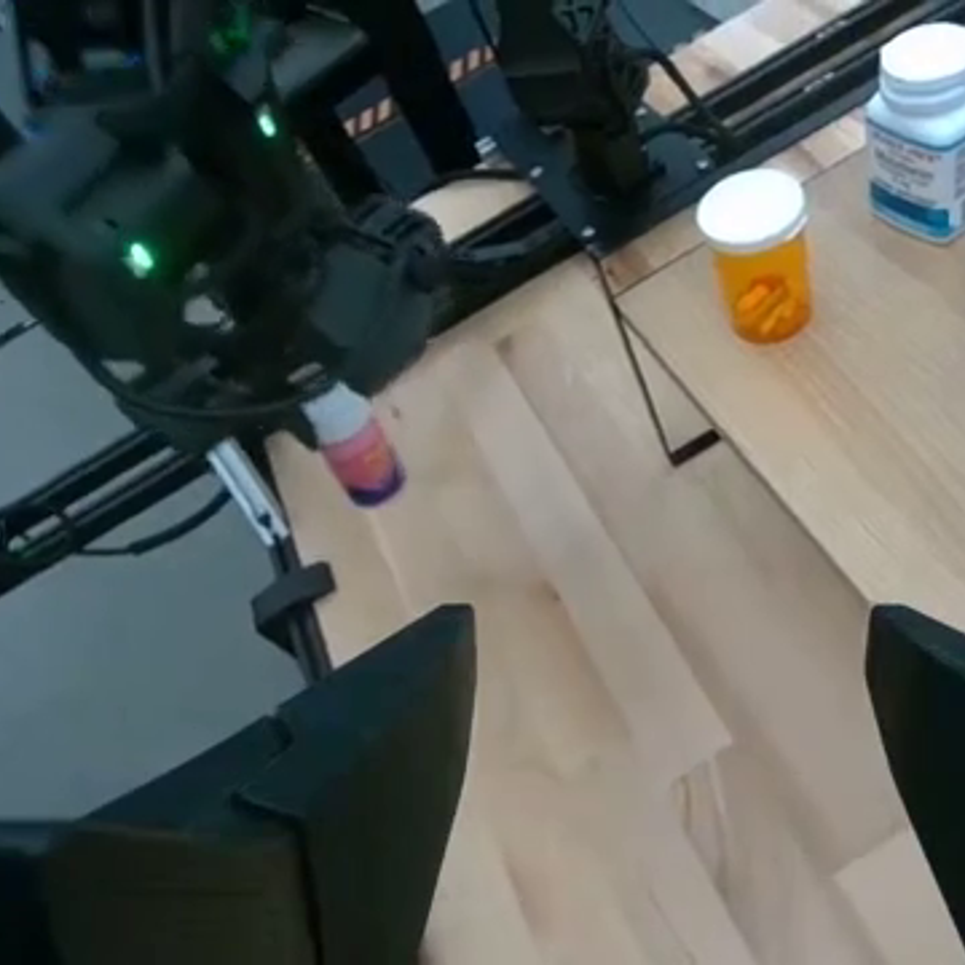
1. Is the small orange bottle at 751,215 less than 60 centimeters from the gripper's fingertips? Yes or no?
yes
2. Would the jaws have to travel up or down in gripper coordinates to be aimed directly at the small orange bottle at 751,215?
up
